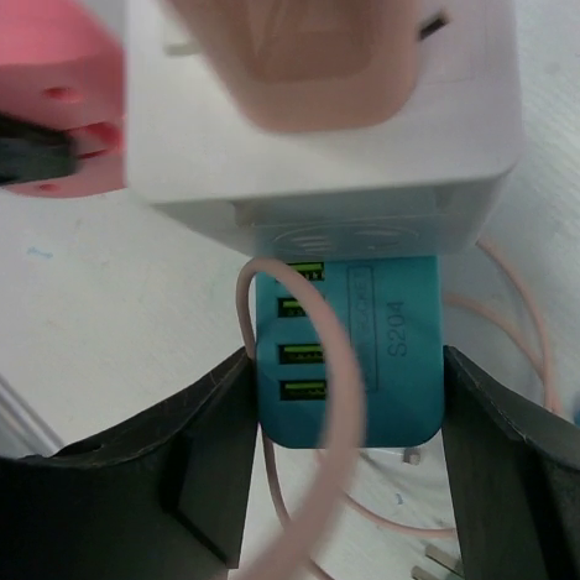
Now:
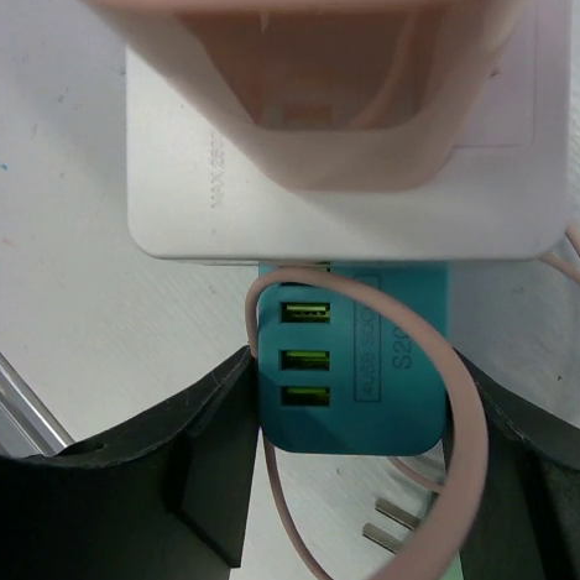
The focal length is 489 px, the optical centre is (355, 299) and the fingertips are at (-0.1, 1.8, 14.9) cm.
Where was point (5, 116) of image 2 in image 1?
[50, 211]
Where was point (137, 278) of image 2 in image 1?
[180, 357]
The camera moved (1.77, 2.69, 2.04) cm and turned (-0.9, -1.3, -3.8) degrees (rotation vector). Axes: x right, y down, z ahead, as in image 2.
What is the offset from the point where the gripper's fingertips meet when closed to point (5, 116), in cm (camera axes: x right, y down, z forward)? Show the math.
Match in image 1: (50, 211)
Lens distortion: small
With the camera's turn undone = (50, 211) rotated by (0.9, 1.3, 3.8) degrees = (71, 185)
Disparity in y = 185 − 116 = 69 px
Pixels from centre = 185 − 299 = -114 px
Depth = (focal length × move down − pixels from centre × move ahead) ÷ disparity = (489 × 2.69 − (-114) × 2.04) ÷ 69 = (1315.41 − (-232.56)) ÷ 69 = 1547.97 ÷ 69 = 22.4 cm
Right of the camera ≈ -16.3 cm
Down from the camera ≈ -8.6 cm
From the fingertips = (right, down, depth) − fingertips = (-16.3, -8.6, 22.4) − (-0.1, 1.8, 14.9) = (-16.2, -10.4, 7.5) cm
Between the fingers? no
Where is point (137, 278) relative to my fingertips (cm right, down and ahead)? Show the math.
Match in image 1: (180, 357)
Lens distortion: small
With the camera's turn undone = (180, 357) rotated by (0.9, 1.3, 3.8) degrees = (190, 338)
Disparity in y = 338 − 278 = 60 px
Pixels from centre = 338 − 299 = 39 px
Depth = (focal length × move down − pixels from centre × move ahead) ÷ disparity = (489 × 2.69 − 39 × 2.04) ÷ 60 = (1315.41 − 79.56) ÷ 60 = 1235.85 ÷ 60 = 20.6 cm
Right of the camera = (x − centre x) × depth ÷ focal length = (137 − 355) × 20.6 ÷ 489 = -9.2 cm
Down from the camera = (y − centre y) × depth ÷ focal length = (278 − 299) × 20.6 ÷ 489 = -0.9 cm
From the fingertips = (right, down, depth) − fingertips = (-9.2, -0.9, 20.6) − (-0.1, 1.8, 14.9) = (-9.1, -2.7, 5.7) cm
Between the fingers? no
